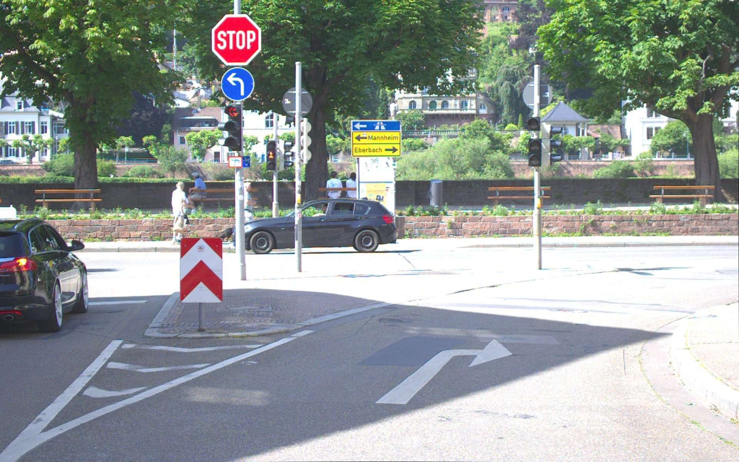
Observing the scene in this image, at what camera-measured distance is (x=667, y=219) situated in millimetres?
40261

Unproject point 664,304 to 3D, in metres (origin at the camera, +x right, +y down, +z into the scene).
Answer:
(4.56, 1.18, 20.19)

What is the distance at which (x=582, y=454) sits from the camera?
8.40 meters

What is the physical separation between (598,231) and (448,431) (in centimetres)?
3137

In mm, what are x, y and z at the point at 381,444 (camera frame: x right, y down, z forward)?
(94, 1445, 8782)

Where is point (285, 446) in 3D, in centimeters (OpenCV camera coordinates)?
(-53, 143, 864)

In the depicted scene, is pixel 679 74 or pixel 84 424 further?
pixel 679 74

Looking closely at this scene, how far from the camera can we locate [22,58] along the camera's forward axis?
42.1m

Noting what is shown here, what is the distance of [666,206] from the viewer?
41.2 m

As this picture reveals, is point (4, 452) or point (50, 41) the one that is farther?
point (50, 41)

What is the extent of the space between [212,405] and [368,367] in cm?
273

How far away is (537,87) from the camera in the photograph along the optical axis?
26.7m

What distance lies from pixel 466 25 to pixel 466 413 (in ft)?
110

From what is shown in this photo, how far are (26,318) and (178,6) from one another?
82.8ft

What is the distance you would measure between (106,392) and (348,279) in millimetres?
12184

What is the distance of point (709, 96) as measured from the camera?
47.4 metres

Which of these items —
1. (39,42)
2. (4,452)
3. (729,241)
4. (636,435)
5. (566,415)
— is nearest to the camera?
(4,452)

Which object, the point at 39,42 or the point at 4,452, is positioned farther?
the point at 39,42

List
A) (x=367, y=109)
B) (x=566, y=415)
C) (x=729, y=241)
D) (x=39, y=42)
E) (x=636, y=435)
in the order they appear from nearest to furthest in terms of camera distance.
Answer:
(x=636, y=435), (x=566, y=415), (x=729, y=241), (x=39, y=42), (x=367, y=109)

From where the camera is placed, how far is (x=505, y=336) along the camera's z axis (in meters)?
15.7

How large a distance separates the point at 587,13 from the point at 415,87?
9881mm

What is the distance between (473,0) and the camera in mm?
43621

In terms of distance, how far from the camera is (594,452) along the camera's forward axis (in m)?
8.52
